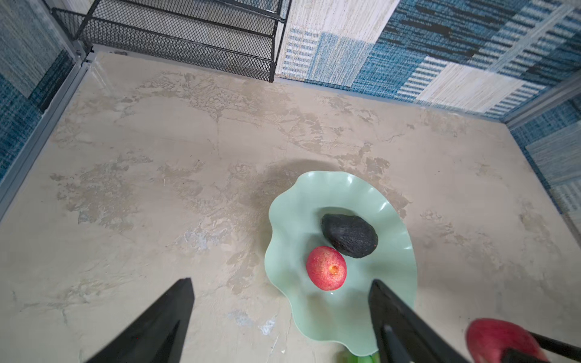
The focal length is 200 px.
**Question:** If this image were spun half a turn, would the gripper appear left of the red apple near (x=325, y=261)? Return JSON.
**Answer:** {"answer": "no"}

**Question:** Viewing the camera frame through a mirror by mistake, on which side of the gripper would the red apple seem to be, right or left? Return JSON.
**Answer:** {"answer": "left"}

